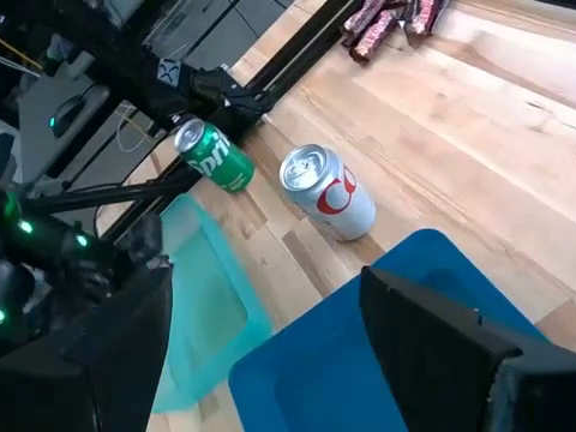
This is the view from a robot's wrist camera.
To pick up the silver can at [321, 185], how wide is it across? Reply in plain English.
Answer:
A grasp on the silver can at [321, 185] requires a jaw opening of about 6.0 centimetres.
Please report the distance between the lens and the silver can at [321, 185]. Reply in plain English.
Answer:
The silver can at [321, 185] is at a depth of 37.6 centimetres.
